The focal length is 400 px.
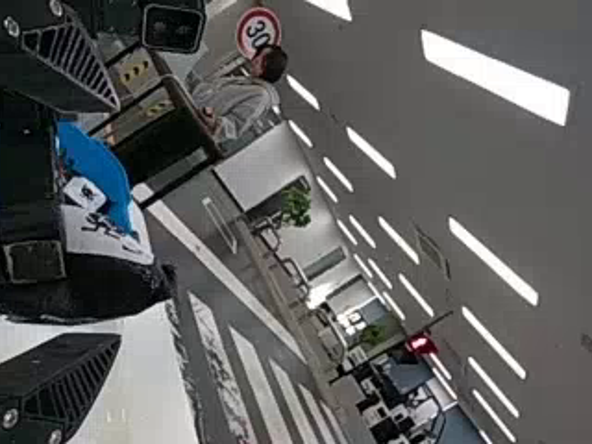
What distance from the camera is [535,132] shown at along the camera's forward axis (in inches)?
112.90

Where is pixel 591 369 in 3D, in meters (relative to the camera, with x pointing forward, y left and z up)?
(4.150, -2.878, -1.443)

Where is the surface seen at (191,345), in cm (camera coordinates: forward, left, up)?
(282.7, 75.1, -88.1)

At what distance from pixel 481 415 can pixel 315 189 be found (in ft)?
18.207

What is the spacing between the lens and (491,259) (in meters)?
4.623

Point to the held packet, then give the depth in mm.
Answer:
(80, 282), 215 mm

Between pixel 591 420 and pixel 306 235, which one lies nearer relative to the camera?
pixel 591 420

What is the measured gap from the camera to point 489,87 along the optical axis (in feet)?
9.588

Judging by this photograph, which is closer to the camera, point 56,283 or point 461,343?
point 56,283

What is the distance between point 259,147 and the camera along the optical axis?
7.951m

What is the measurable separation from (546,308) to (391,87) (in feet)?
9.106

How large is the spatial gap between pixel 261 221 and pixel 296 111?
2.294 meters

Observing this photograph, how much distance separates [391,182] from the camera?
6.140 meters

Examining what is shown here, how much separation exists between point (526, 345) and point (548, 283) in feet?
5.731

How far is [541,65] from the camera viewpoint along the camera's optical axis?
249.1 centimetres

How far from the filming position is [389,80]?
4.420 metres

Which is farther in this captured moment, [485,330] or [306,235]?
[306,235]

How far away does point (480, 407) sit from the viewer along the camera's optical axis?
8156 mm
